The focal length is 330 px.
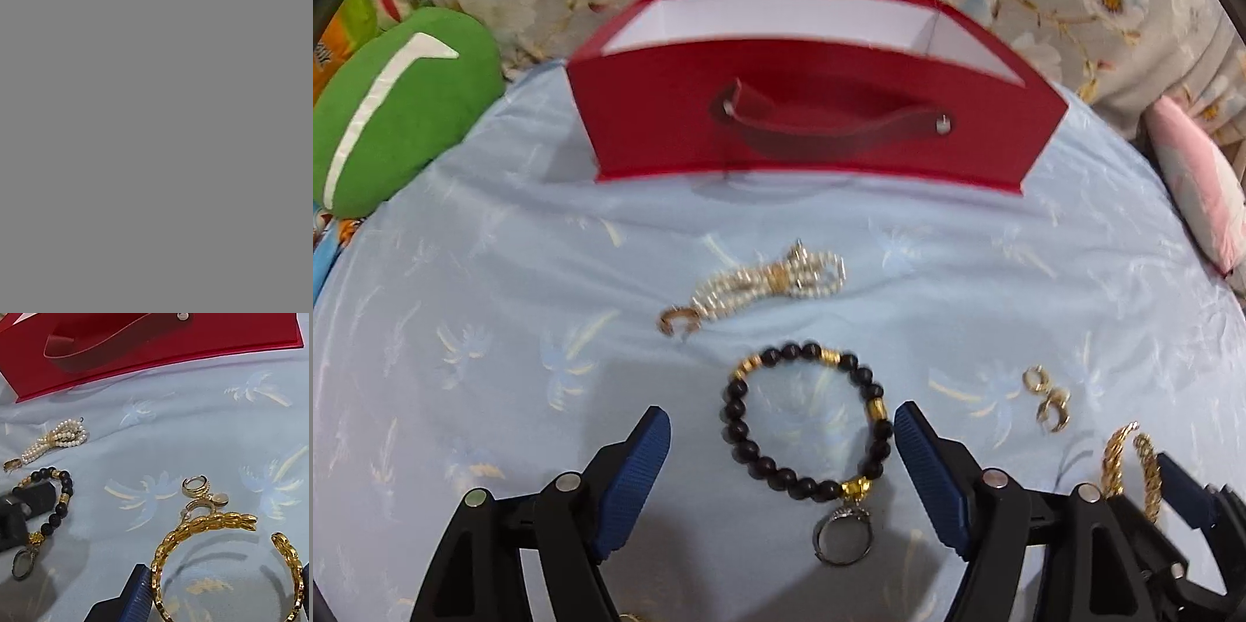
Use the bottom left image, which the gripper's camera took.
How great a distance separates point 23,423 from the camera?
319mm

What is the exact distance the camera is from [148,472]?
208mm

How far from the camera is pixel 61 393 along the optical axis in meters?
0.333

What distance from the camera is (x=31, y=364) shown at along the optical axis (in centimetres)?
33.0

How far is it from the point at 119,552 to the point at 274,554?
3.19 inches

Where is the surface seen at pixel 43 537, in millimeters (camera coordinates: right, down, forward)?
(-72, 42, 199)

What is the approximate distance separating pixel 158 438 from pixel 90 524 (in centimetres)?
7.5

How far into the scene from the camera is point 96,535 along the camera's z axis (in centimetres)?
18.7

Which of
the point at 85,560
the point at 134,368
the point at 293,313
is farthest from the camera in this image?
the point at 134,368

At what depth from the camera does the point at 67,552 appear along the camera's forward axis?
0.613 ft

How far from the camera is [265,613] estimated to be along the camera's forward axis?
124 millimetres

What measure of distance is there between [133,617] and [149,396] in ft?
0.670

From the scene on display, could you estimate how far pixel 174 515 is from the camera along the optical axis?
0.178 meters

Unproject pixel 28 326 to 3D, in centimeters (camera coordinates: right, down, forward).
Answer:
(-13.1, -13.8, 29.1)

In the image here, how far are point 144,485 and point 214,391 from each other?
9.5 centimetres

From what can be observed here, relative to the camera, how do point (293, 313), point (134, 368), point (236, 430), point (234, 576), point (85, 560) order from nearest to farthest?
point (234, 576)
point (85, 560)
point (236, 430)
point (293, 313)
point (134, 368)

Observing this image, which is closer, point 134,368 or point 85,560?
point 85,560

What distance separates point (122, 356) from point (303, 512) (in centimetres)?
22.7

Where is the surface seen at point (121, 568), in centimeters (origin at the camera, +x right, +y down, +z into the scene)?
(-1.8, 5.2, 16.6)

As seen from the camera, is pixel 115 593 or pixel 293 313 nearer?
pixel 115 593

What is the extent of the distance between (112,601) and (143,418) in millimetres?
174

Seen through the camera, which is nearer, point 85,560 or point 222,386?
point 85,560

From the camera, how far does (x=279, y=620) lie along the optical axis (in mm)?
120
